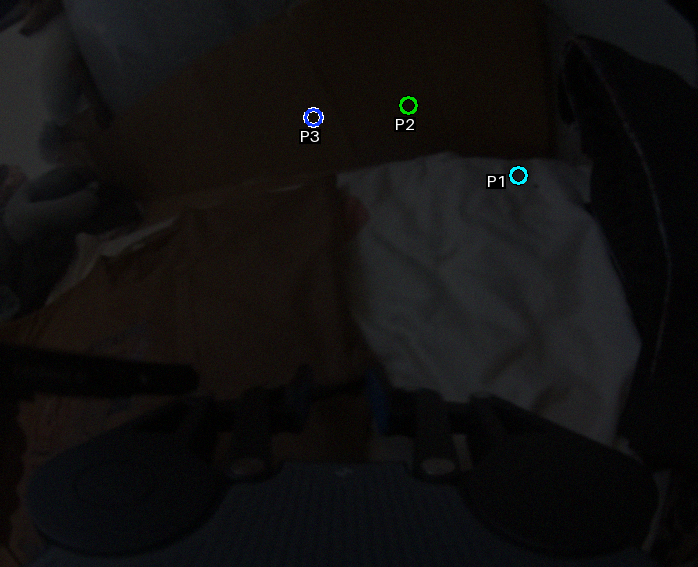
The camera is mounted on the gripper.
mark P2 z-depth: 290 mm
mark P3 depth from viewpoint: 345 mm
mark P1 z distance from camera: 245 mm
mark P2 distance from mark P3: 118 mm
